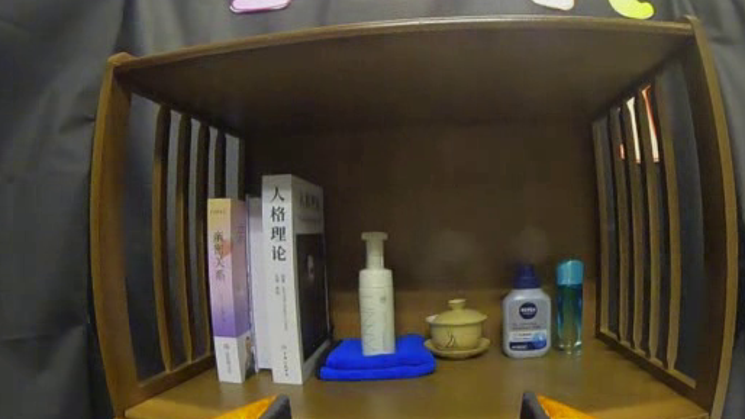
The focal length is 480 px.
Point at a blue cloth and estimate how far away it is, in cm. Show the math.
Location: (410, 360)
Edge pixels: (324, 361), (433, 355)
Size in pixels = √((433 − 324)² + (361 − 355)²) = 109 px
True size ≈ 12.5 cm
Depth = focal length × true size / size in pixels = 480 × 12.5 / 109 = 55.0 cm
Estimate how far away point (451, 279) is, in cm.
67.6
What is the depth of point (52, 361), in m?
0.672
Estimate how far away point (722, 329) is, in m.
0.311
